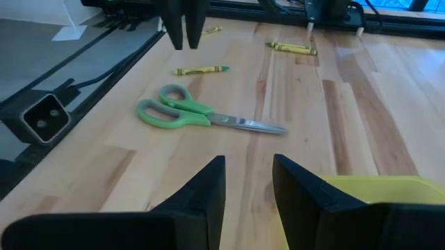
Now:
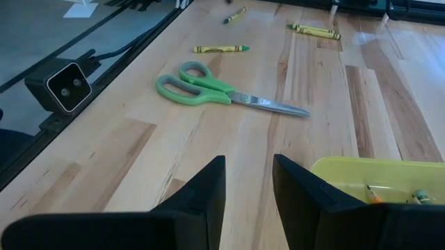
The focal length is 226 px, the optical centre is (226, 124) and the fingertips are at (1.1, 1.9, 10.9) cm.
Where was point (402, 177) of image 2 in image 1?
[380, 191]
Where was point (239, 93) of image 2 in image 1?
[218, 114]
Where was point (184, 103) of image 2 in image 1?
[164, 127]
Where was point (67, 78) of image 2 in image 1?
[43, 109]
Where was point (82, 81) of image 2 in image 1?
[60, 111]
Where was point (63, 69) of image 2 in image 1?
[39, 101]
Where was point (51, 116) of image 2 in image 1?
[28, 148]
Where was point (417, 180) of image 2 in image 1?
[393, 194]
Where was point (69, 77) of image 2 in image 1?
[45, 108]
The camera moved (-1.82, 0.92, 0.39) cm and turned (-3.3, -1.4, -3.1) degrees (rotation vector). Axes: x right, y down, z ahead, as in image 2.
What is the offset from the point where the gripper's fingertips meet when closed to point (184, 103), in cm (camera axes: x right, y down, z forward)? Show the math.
Same point in image 1: (164, 127)
Lens distortion: small
Corrected for the turn = (164, 127) rotated by (3.3, 1.4, 3.1) degrees = (170, 111)
Disparity in x = 170 - 184 = -14 px
Pixels from centre = 170 - 226 = -56 px
Depth = (focal length * move right - pixels from centre * move ahead) / disparity = (226 * (-1.82) - (-56) * 0.39) / (-14) = (-411.32 - (-21.84)) / (-14) = -389.48 / (-14) = 27.8 cm
Right of the camera = (x - centre x) * depth / focal length = (184 - 226) * 27.8 / 226 = -5.2 cm
Down from the camera = (y - centre y) * depth / focal length = (103 - 124) * 27.8 / 226 = -2.6 cm
Offset = (right, down, depth) - fingertips = (-5.2, -2.6, 27.8) - (1.1, 1.9, 10.9) = (-6.3, -4.5, 16.9) cm
Between the fingers? no
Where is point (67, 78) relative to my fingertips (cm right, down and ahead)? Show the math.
Same point in image 1: (43, 109)
Lens distortion: small
Corrected for the turn = (43, 109) rotated by (3.3, 1.4, 3.1) degrees = (52, 87)
Disparity in x = 52 - 67 = -15 px
Pixels from centre = 52 - 226 = -174 px
Depth = (focal length * move right - pixels from centre * move ahead) / disparity = (226 * (-1.82) - (-174) * 0.39) / (-15) = (-411.32 - (-67.86)) / (-15) = -343.46 / (-15) = 22.9 cm
Right of the camera: about -16.4 cm
Down from the camera: about -4.8 cm
Offset = (right, down, depth) - fingertips = (-16.4, -4.8, 22.9) - (1.1, 1.9, 10.9) = (-17.5, -6.7, 12.0) cm
Between the fingers? no
